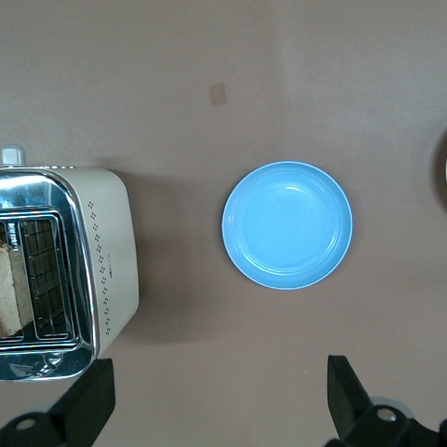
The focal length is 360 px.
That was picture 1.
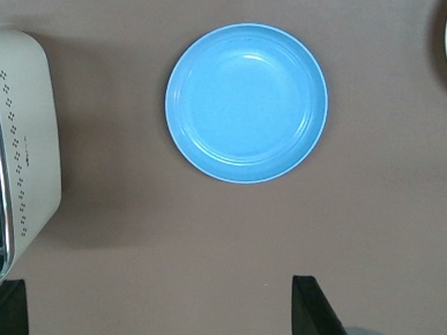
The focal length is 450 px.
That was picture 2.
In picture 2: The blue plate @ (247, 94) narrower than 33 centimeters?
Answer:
Yes.
